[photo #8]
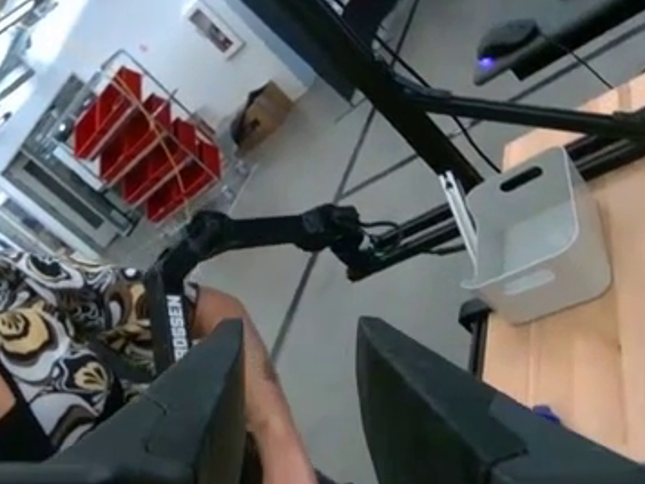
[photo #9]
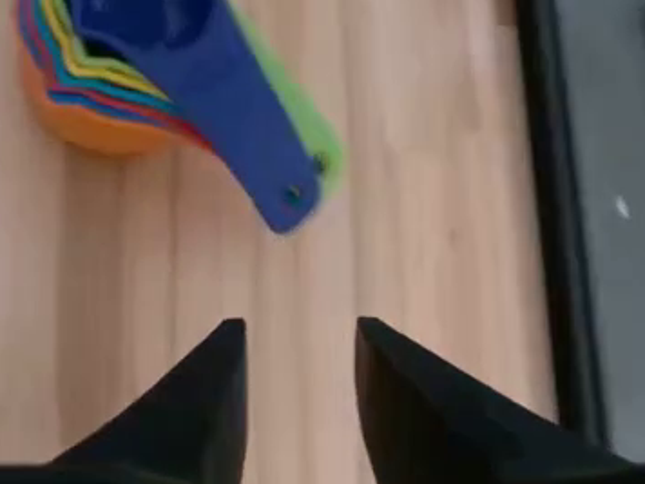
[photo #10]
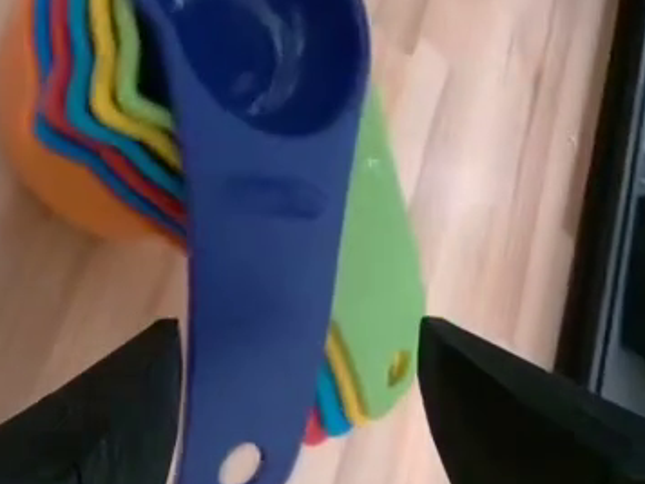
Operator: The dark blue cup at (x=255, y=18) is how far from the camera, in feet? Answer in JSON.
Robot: {"estimate_ft": 0.4}
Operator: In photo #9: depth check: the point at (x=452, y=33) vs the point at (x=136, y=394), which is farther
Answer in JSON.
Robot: {"estimate": "point at (x=452, y=33)"}
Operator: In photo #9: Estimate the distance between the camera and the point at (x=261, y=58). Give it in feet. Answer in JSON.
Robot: {"estimate_ft": 0.7}
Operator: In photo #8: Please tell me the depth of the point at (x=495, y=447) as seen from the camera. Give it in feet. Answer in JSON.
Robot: {"estimate_ft": 0.2}
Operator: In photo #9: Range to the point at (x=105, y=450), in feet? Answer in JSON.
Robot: {"estimate_ft": 0.2}
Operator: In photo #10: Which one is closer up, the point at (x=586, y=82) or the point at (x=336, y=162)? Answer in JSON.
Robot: {"estimate": "point at (x=336, y=162)"}
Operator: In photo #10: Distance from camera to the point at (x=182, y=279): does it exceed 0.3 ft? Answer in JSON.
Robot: {"estimate": true}
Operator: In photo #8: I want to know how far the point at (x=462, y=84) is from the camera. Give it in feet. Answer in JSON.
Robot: {"estimate_ft": 10.3}
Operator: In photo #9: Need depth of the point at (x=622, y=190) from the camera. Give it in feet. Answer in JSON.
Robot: {"estimate_ft": 5.7}
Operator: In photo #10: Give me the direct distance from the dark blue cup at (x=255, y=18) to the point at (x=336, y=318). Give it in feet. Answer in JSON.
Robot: {"estimate_ft": 0.2}
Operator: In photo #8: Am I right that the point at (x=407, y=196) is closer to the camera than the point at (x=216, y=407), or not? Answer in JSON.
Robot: {"estimate": false}
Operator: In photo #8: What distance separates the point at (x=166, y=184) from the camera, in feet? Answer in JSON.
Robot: {"estimate_ft": 15.2}
